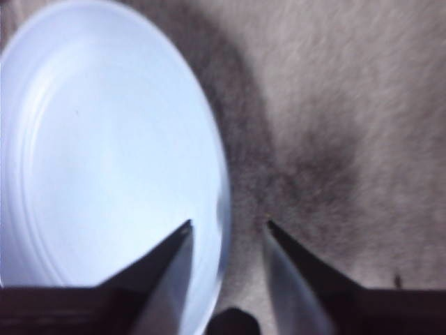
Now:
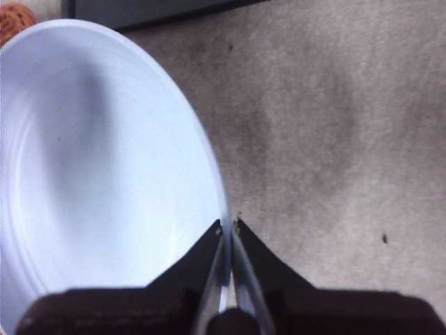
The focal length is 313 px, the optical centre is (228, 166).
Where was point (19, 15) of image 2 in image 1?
out of view
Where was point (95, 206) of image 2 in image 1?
out of view
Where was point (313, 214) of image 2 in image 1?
hidden
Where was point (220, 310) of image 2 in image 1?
moved
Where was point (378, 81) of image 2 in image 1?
[385, 24]
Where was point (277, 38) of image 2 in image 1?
out of view
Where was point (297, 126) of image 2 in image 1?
[262, 105]
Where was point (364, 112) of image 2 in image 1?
[363, 78]
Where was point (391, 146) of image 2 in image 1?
[407, 132]
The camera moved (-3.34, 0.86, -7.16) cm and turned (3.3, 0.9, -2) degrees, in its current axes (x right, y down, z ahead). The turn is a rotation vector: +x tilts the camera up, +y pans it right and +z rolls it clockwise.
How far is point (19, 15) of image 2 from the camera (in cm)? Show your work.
Same point in image 1: out of view, so can't triangulate
Depth by eye ≈ 26.3 cm
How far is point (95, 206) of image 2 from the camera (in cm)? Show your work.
Same point in image 1: out of view, so can't triangulate
Depth by eye ≈ 19.4 cm
